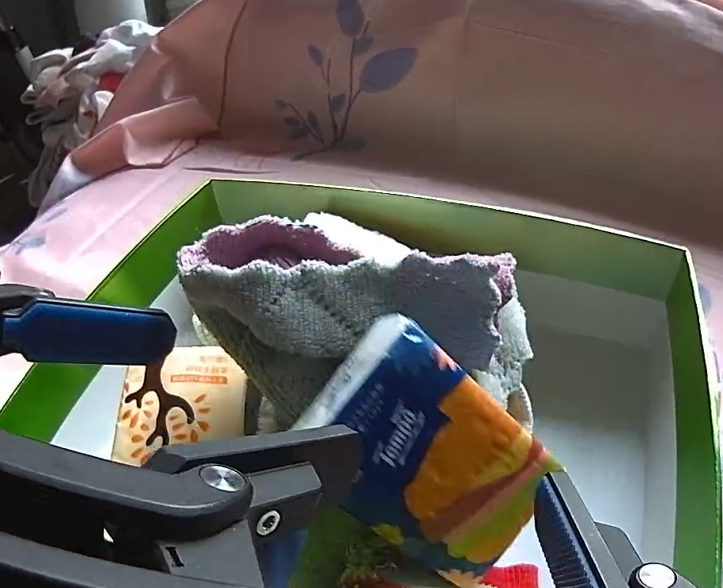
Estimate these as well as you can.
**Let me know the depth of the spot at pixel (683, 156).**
32.8 cm

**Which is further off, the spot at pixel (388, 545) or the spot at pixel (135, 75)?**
the spot at pixel (135, 75)

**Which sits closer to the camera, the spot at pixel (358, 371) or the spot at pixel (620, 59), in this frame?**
the spot at pixel (358, 371)

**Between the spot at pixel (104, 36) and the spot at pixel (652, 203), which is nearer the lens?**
the spot at pixel (652, 203)

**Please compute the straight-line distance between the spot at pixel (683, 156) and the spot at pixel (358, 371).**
36.0 cm

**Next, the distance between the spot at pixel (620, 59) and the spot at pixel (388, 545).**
39.4 cm

